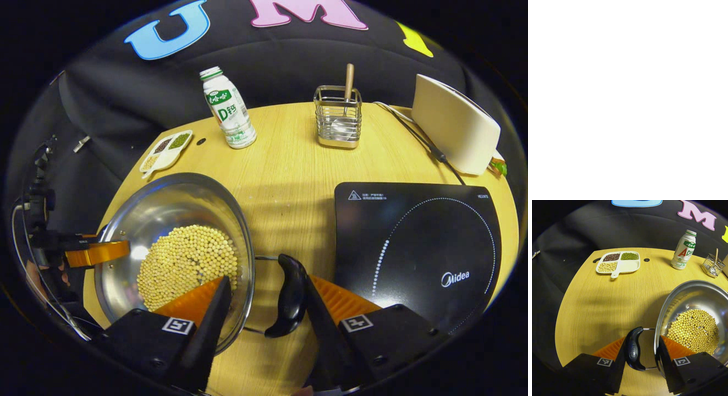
Q: From the camera, how far is the steel pot at (698, 292)?
A) 3.7 cm
B) 16.5 cm
C) 7.8 cm
A: B
Q: camera to the surface at (705, 279) distance pls
A) 26.6 cm
B) 44.8 cm
A: A
Q: What's the depth to the surface at (569, 291)?
A) 52.2 cm
B) 25.6 cm
A: B
